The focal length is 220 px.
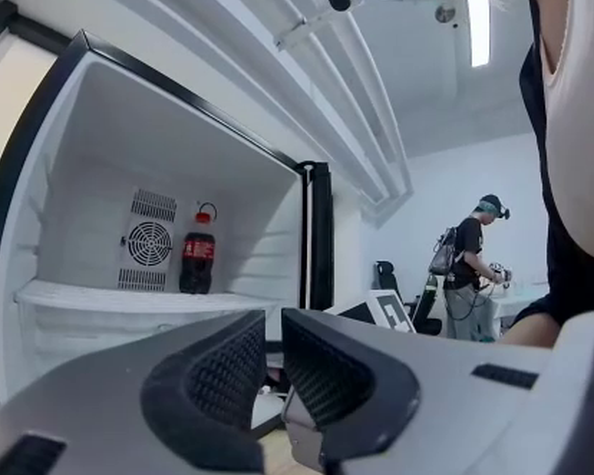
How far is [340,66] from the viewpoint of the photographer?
96.0 cm

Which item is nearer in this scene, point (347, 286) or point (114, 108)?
point (114, 108)

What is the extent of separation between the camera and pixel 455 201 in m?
2.388

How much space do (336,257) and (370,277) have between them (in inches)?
21.22

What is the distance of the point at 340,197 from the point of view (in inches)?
86.75

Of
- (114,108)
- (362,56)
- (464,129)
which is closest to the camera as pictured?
(114,108)

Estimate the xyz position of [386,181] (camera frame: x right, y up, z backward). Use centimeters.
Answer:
(105.9, 62.4, -241.6)

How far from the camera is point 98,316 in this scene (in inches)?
10.38

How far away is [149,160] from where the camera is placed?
0.297 meters

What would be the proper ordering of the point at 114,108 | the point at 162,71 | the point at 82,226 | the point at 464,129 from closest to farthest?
the point at 114,108
the point at 82,226
the point at 162,71
the point at 464,129

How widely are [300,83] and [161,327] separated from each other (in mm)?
1306

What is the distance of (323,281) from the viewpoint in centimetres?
37.2

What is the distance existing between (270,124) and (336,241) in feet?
4.501

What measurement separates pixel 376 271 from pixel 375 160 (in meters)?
1.238

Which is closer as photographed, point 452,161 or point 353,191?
point 353,191

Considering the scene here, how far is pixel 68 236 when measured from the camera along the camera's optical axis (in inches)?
8.99

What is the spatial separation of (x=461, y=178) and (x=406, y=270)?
1.333 metres

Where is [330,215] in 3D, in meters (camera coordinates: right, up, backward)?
(0.062, 0.039, -0.399)

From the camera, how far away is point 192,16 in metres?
0.568

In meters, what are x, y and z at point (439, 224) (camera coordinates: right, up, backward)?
(1.738, 0.105, -2.458)

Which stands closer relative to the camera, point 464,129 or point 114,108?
point 114,108

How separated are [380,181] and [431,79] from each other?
5.246 ft

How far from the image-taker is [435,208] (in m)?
2.507
